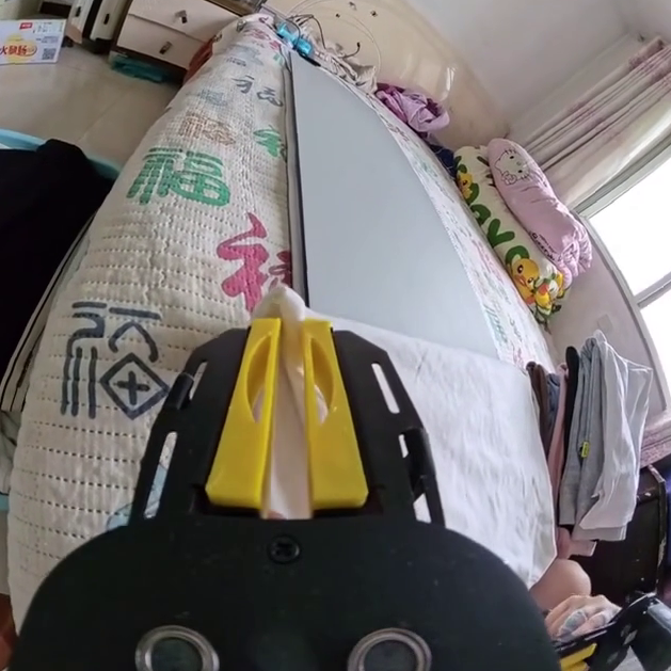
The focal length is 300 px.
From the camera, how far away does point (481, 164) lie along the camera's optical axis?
145.8 centimetres

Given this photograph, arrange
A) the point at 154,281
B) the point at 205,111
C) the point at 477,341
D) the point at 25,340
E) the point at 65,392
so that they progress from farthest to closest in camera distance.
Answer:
the point at 477,341
the point at 205,111
the point at 25,340
the point at 154,281
the point at 65,392

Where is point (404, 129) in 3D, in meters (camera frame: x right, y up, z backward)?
(0.404, 1.072, -1.343)

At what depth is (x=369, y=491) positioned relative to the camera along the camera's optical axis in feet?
0.218

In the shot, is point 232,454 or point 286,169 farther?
point 286,169

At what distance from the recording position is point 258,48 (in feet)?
1.976

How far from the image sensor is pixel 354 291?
0.291 m

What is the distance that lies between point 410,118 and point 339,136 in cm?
137.1

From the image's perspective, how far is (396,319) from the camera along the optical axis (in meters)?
0.320

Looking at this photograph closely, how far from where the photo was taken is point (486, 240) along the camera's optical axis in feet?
4.290

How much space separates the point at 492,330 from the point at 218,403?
0.674 metres

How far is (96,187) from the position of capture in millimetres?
333

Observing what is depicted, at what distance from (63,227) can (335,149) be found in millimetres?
459

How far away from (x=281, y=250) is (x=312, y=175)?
0.157 metres

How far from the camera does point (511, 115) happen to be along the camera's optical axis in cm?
178.5

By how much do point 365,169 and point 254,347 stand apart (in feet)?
1.728

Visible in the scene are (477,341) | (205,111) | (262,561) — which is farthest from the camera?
(477,341)

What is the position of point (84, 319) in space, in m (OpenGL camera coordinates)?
(-0.151, 0.007, -0.141)

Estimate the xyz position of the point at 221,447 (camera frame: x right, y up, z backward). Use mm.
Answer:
(-28, -29, -69)

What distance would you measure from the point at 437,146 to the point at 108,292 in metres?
2.086

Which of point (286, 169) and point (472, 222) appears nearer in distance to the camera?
point (286, 169)

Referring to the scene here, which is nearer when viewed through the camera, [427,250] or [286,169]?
[286,169]

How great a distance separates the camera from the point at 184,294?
0.179m
